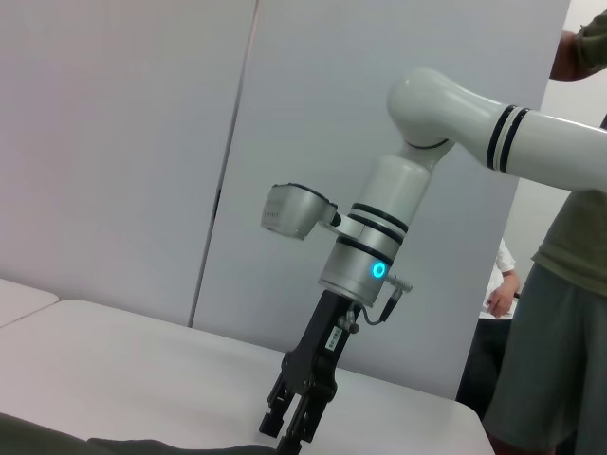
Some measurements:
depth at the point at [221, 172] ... 78.7cm
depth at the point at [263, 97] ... 76.6cm
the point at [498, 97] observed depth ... 73.6cm
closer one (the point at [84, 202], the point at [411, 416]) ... the point at [411, 416]
